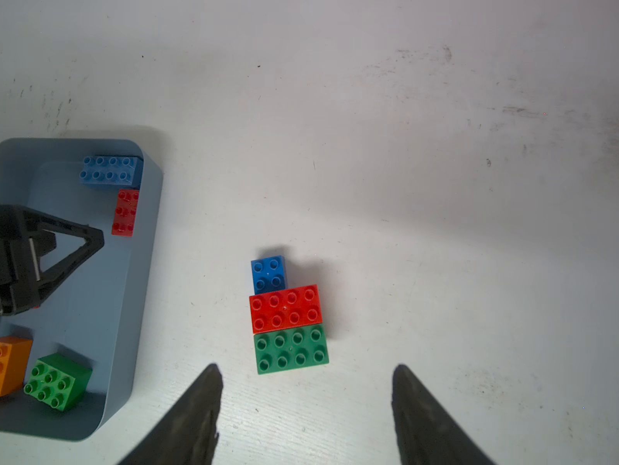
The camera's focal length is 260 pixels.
[request] the depth at the spot at pixel column 356, row 51?
[reply] 31.5 centimetres.
[request] Which would the camera see as farther away: the spot at pixel column 200, row 69 or the spot at pixel column 419, row 415?
[reply] The spot at pixel column 200, row 69.
[request] how far apart the spot at pixel column 356, row 51 and the spot at pixel column 200, row 69
[reply] 19.5 centimetres.
[request] Find the distance between the spot at pixel column 384, row 340 and the camera.
[reply] 26.1 centimetres.
[request] So how far is the spot at pixel column 10, row 90 from the spot at pixel column 419, row 415?
[reply] 55.4 centimetres.
[request] Can you tell me whether the spot at pixel column 337, row 247 or the spot at pixel column 10, row 90 is closer to the camera?
[reply] The spot at pixel column 337, row 247.
